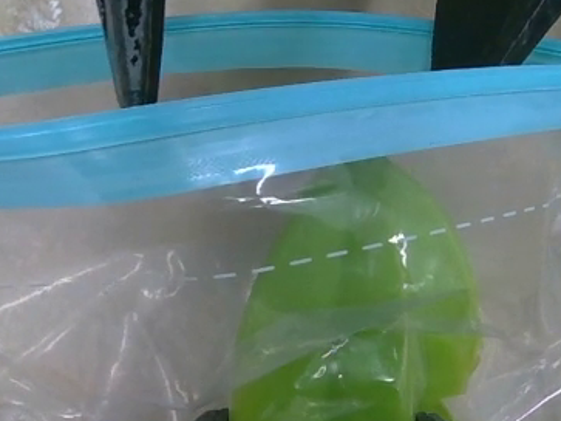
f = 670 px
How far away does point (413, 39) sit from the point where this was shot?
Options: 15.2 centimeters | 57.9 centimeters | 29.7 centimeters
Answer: 15.2 centimeters
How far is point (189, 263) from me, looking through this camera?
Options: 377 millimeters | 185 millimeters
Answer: 185 millimeters
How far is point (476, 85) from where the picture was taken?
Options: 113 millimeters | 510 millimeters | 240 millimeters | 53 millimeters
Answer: 113 millimeters
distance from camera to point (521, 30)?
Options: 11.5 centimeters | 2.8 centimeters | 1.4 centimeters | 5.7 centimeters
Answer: 11.5 centimeters
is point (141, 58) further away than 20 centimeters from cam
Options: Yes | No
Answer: No
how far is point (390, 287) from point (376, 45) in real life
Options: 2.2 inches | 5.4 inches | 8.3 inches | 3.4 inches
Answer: 2.2 inches
